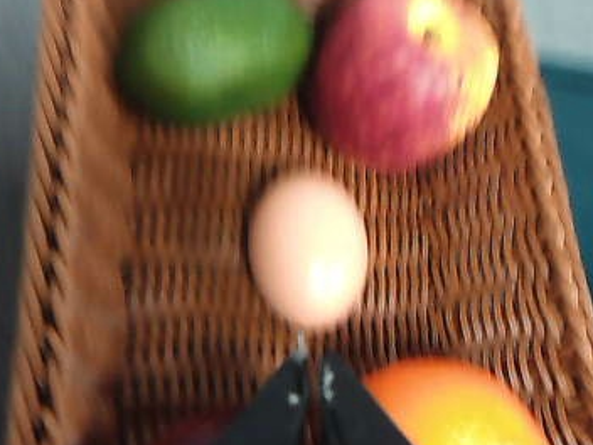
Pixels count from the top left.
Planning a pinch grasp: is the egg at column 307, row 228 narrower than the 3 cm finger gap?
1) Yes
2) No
2)
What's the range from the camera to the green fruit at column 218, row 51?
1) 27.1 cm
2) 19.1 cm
1)
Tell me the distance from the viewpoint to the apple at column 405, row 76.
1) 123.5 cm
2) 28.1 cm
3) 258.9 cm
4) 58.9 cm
2)
